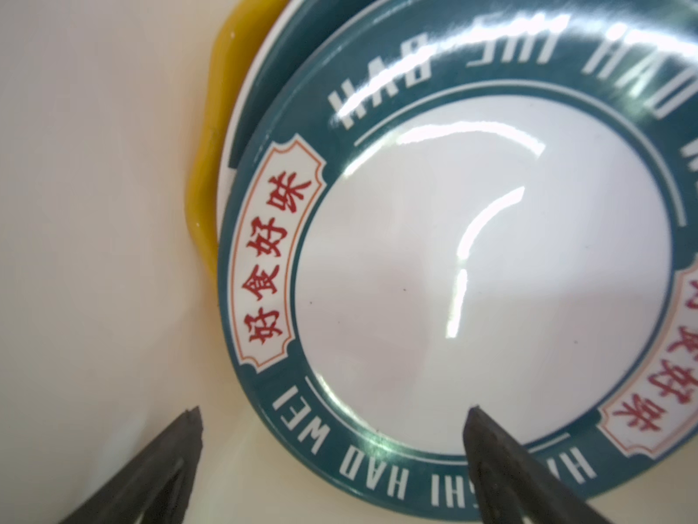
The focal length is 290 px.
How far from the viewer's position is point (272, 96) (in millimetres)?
83

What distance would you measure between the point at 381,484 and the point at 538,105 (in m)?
0.145

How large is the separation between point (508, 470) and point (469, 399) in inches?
2.07

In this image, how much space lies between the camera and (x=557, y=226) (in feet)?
0.350

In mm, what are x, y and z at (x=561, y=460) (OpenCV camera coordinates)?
(86, 75, 126)

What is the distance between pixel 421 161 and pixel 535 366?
0.089m

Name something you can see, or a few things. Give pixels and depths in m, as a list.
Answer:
- lettered teal-rimmed plate [482,271]: 0.112 m
- yellow plate [207,182]: 0.095 m

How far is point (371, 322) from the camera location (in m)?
0.117

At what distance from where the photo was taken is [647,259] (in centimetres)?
10.9

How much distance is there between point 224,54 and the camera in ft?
0.271

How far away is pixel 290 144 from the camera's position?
0.287 ft

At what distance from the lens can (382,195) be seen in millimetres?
103

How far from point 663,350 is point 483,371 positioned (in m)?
0.062

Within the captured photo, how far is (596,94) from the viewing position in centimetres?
9.1

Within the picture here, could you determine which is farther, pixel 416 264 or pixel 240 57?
pixel 416 264

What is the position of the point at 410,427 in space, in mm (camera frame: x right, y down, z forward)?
(26, 67, 130)

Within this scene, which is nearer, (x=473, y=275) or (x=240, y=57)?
(x=240, y=57)

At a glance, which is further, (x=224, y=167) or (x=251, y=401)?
(x=251, y=401)
